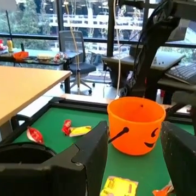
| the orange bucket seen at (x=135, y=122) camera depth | 457 mm. |
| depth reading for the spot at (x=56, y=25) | 3453 mm. |
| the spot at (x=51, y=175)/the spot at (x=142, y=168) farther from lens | The spot at (x=142, y=168). |
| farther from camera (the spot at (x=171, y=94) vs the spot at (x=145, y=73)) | The spot at (x=171, y=94). |
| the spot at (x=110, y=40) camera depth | 1225 mm. |
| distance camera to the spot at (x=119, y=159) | 517 mm. |
